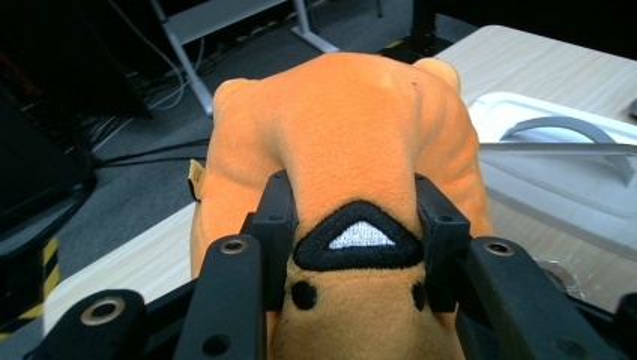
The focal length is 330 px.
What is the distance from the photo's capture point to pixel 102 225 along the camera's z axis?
1310mm

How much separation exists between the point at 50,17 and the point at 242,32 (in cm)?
112.3

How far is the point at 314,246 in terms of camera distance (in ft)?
0.263

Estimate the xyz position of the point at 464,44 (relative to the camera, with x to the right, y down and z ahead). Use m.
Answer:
(0.255, -0.237, 0.564)

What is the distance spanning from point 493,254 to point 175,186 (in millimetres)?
1469

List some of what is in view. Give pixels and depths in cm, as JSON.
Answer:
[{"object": "plush toy", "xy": [353, 143], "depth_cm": 9.0}]

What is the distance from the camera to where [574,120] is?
349 mm

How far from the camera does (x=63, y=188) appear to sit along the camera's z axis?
140.9 cm

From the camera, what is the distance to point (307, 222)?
83 millimetres

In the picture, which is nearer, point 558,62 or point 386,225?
point 386,225

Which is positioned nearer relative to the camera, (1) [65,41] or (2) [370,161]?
(2) [370,161]

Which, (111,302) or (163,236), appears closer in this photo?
(111,302)

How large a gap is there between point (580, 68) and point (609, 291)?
0.348m

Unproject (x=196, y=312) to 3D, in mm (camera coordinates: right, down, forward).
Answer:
(-20, 22, 54)

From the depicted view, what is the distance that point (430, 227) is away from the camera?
0.080 metres

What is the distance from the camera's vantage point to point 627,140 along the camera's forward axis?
1.220 feet

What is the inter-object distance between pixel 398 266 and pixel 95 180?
5.770 feet

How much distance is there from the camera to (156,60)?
1.893 metres
